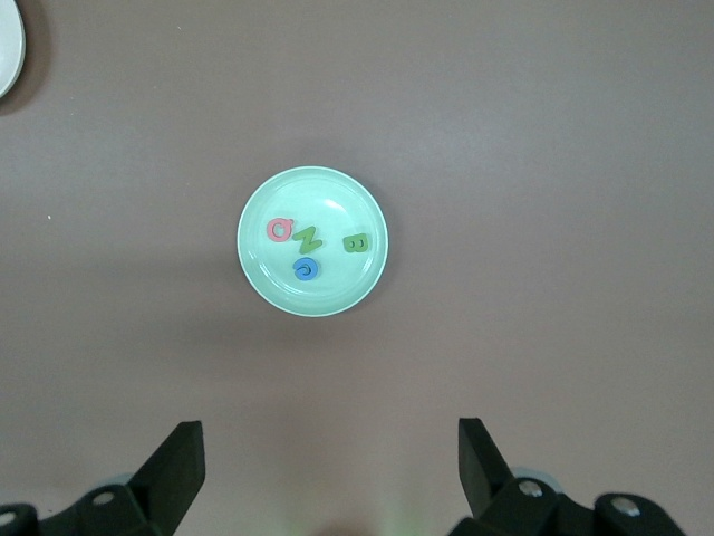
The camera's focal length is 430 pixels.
How far does pixel (104, 414) sit from pixel (135, 357)?
A. 1.11 m B. 0.23 m C. 0.11 m D. 0.51 m

C.

How much distance lies between pixel (548, 496) and pixel (432, 299), point to point?
A. 0.73 m B. 0.50 m C. 0.35 m

B.

How far is pixel (432, 299) from where the picture was taken?
A. 0.60 m B. 1.03 m

A.

What depth does the camera see pixel (135, 357) at?
A. 1.07 m B. 0.63 m C. 1.82 m

B.

In the actual world, pixel (90, 136) is how far from pixel (462, 268)?
A. 0.24 m B. 0.05 m C. 0.53 m D. 0.11 m

C.

Tell me the distance from the viewpoint to pixel (548, 496).
A. 0.06 m B. 0.10 m

B.

